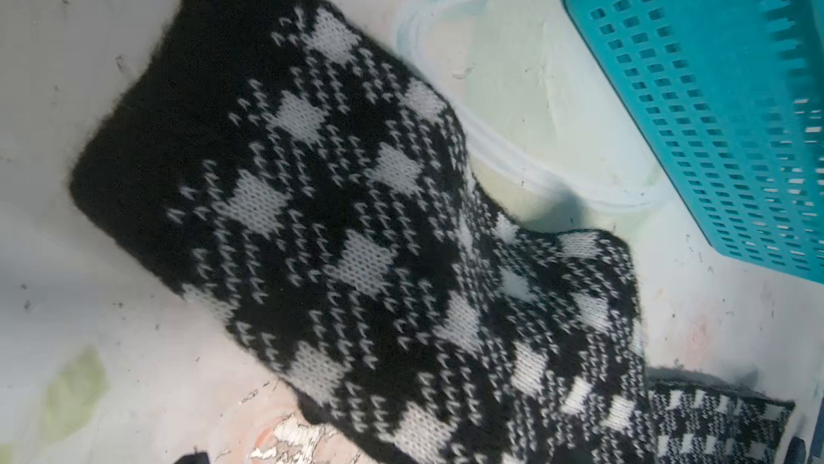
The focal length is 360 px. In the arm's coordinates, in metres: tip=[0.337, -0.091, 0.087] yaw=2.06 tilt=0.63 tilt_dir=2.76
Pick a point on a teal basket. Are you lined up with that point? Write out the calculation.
Teal basket: pixel (740, 11)
Spot straight below the gripper: (333, 400)
Error right in the image ≈ 0.168 m
Error up in the image ≈ 0.141 m
Image right, in the arm's axes = (cos(yaw), sin(yaw)) = (cos(2.06), sin(2.06)) = (-0.470, 0.883)
Image up, in the arm's axes = (-sin(yaw), cos(yaw)) = (-0.883, -0.470)
Move = error right × image right + error up × image up = 0.168 × (-0.470, 0.883) + 0.141 × (-0.883, -0.470) = (-0.203, 0.082) m
Goal = tip + move = (0.337, -0.091) + (-0.203, 0.082) = (0.134, -0.009) m
Distance to move = √((-0.203)² + 0.082²) = 0.219 m
Lined up (within 0.02 m)? 0.219 ≥ 0.02, so no
